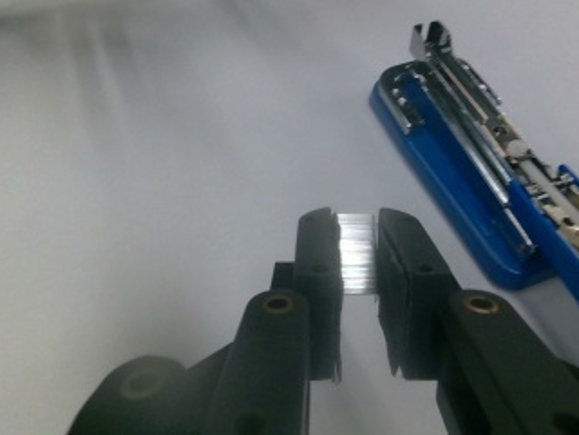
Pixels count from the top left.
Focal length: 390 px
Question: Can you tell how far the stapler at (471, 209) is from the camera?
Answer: roughly 6.4 inches

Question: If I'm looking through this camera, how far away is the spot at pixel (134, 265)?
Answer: roughly 7.1 inches

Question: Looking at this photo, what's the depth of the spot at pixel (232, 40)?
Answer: roughly 10.7 inches

